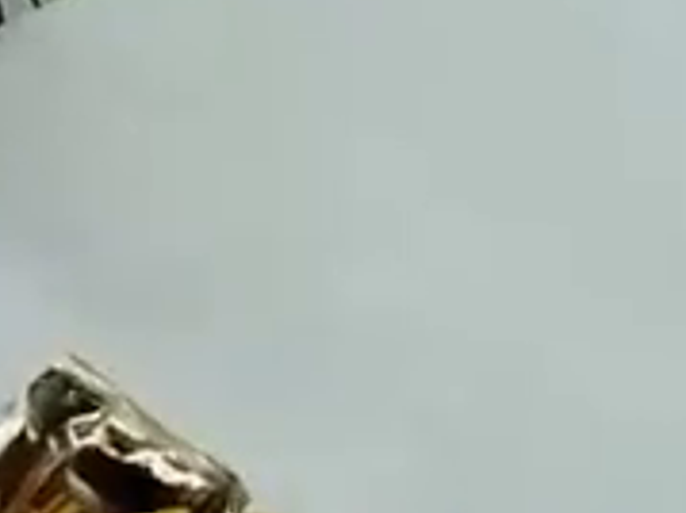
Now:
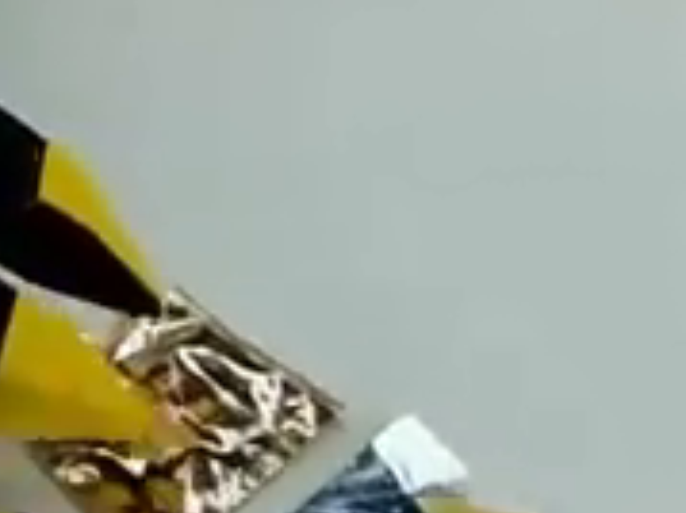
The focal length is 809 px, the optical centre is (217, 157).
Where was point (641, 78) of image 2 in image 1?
[659, 89]
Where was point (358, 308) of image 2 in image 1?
[398, 403]
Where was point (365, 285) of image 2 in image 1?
[403, 376]
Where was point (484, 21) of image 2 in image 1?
[490, 50]
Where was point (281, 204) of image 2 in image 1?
[306, 296]
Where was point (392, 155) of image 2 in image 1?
[414, 222]
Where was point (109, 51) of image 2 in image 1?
[108, 143]
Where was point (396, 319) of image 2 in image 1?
[439, 411]
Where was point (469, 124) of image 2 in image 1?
[489, 174]
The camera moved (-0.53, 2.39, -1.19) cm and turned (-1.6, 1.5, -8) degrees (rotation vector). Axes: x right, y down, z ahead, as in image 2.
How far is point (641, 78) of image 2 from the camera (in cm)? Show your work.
Match in image 1: (659, 89)
Lens distortion: too large to triangulate
Estimated depth ≈ 33.0 cm
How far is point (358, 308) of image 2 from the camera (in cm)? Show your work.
Match in image 1: (398, 403)
Lens distortion: too large to triangulate
Estimated depth ≈ 22.1 cm
